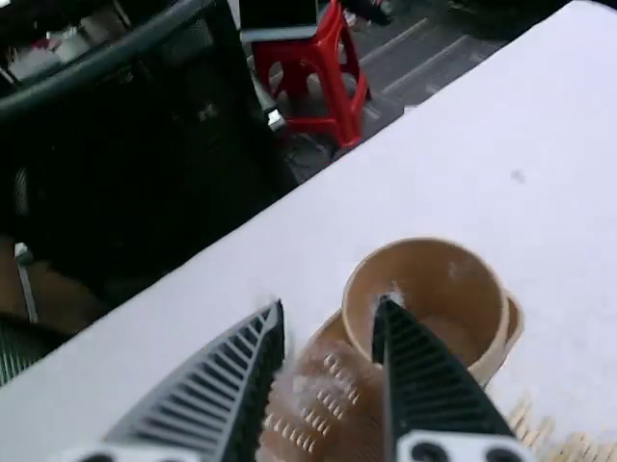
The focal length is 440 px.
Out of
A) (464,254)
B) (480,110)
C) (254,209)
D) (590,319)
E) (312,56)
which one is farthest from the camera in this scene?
(312,56)

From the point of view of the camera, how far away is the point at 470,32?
1443 mm

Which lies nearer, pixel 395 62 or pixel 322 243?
pixel 322 243

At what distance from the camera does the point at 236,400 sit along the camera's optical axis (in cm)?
9.4

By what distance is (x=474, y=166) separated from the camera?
0.426 metres

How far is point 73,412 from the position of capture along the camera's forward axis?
0.391m

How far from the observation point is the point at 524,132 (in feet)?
1.424

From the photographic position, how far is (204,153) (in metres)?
0.642

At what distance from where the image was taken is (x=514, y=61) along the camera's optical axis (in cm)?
48.3

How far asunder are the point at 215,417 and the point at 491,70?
0.499 m

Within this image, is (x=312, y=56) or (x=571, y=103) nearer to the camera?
(x=571, y=103)

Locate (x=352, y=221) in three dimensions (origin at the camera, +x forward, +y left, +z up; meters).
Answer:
(0.423, -0.051, 0.004)

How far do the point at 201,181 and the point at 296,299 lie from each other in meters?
0.347

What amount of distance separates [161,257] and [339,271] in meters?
0.443

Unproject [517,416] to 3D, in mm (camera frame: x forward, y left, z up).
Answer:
(315, -156, -136)

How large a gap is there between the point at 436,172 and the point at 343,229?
10.8 cm

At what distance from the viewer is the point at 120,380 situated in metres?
0.396

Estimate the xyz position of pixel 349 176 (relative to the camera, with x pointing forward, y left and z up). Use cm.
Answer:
(45.0, -5.2, 5.1)

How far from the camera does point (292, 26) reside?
108.3cm

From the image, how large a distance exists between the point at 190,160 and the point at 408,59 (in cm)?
105.7

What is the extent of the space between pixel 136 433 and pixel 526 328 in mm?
336

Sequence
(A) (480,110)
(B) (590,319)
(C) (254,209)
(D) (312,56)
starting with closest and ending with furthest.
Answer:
(B) (590,319) → (A) (480,110) → (C) (254,209) → (D) (312,56)

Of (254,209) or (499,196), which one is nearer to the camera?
(499,196)
